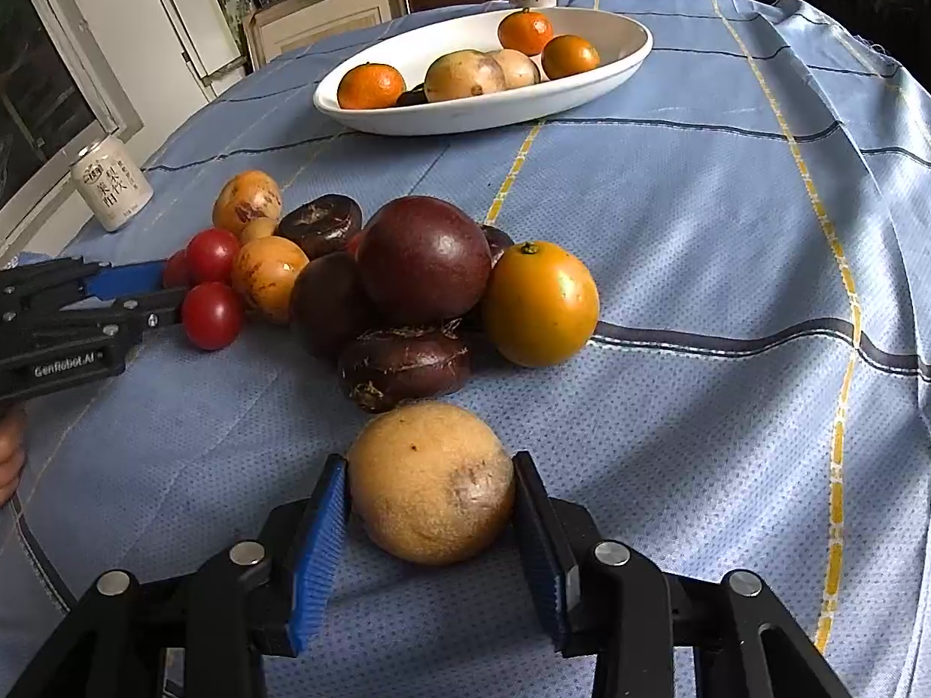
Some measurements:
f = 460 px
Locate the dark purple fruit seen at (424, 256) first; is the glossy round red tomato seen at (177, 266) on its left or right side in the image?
left
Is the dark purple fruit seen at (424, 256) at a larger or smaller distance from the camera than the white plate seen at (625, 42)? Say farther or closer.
closer
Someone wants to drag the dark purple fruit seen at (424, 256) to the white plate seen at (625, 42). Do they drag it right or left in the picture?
right
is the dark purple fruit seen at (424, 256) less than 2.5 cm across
No.
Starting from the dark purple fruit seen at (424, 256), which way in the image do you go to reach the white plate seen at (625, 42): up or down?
up
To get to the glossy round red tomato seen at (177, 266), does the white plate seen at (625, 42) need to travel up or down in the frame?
down
